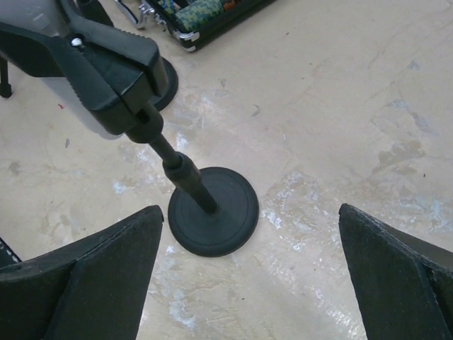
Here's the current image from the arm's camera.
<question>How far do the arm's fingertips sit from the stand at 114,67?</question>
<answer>91 mm.</answer>
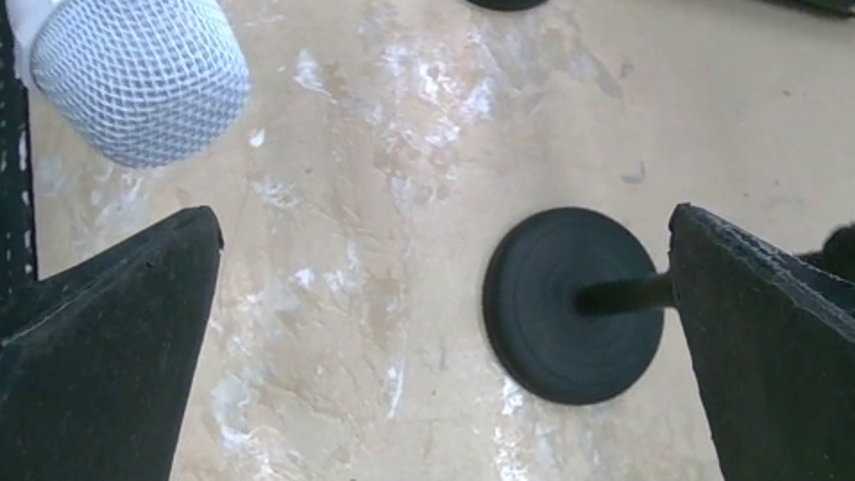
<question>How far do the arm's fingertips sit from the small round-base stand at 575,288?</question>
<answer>298 mm.</answer>
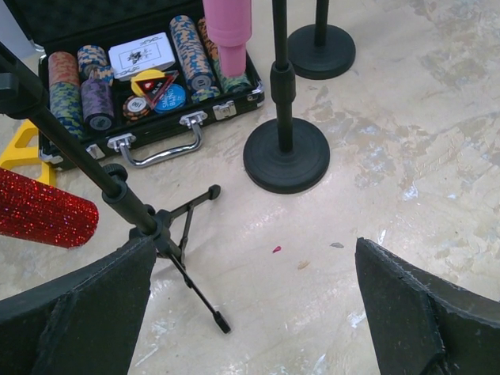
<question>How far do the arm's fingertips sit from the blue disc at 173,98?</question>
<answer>383 mm.</answer>
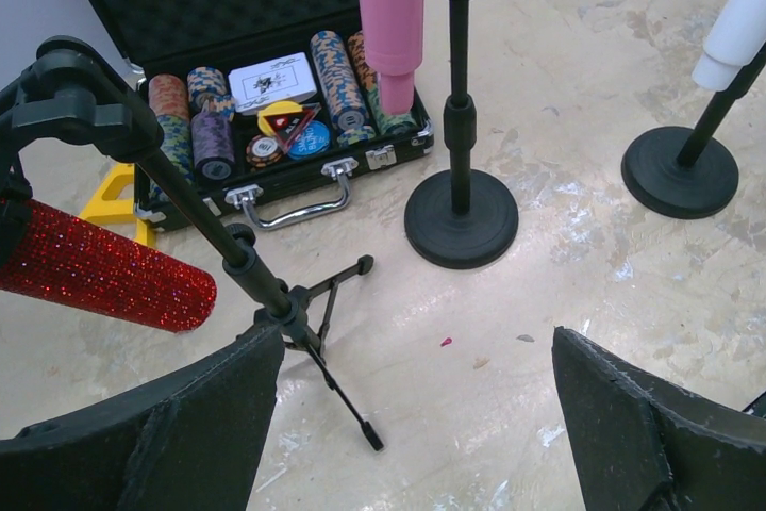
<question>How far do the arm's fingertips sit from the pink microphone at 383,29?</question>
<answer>163 mm.</answer>
